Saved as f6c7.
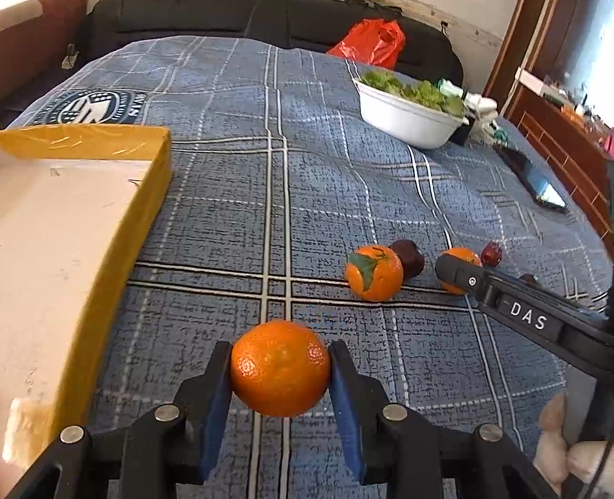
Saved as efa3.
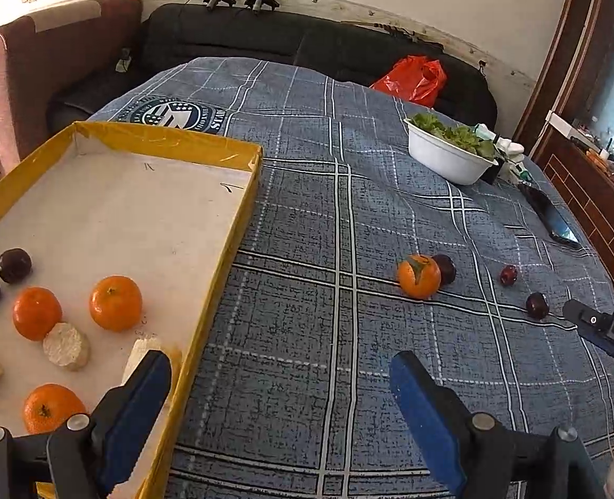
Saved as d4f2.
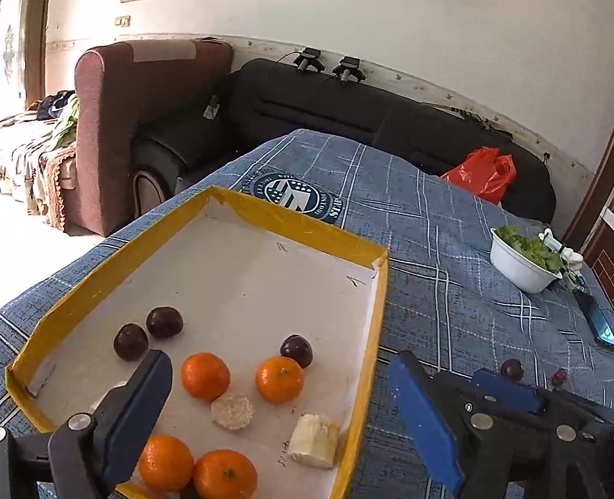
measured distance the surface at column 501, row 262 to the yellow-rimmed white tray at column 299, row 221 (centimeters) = 32
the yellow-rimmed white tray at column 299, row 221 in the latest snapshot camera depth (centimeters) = 37
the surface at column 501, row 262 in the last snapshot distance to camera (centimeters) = 43
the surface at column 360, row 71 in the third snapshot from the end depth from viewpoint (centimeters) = 56
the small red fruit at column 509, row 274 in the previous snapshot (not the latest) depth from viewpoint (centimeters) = 30
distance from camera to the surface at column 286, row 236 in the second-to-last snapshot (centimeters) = 28
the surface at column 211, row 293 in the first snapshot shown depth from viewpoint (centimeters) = 19
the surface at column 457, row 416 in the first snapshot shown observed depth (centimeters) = 16
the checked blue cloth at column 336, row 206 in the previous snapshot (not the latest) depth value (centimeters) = 33
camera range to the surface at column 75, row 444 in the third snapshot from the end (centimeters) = 5
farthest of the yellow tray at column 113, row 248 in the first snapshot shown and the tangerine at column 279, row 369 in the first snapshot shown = yellow tray
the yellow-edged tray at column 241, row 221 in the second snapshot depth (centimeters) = 23
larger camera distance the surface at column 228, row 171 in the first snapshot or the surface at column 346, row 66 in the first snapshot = surface at column 346, row 66 in the first snapshot
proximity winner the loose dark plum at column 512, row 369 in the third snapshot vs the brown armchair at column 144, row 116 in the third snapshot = loose dark plum
